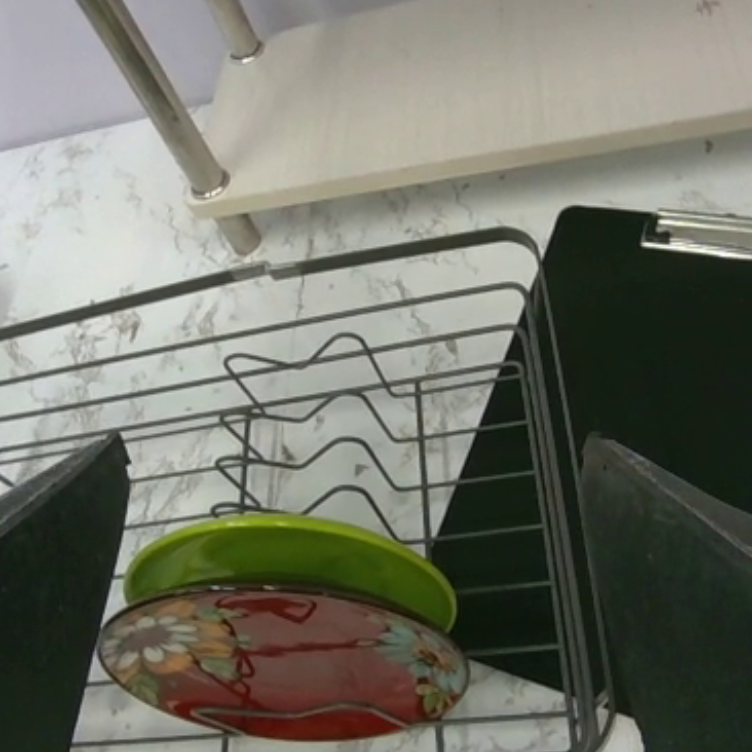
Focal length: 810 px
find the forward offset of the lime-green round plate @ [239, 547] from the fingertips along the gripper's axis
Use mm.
66
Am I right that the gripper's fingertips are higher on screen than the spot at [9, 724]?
yes
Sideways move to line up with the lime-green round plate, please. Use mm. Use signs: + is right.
-46
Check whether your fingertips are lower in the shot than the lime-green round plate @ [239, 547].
no
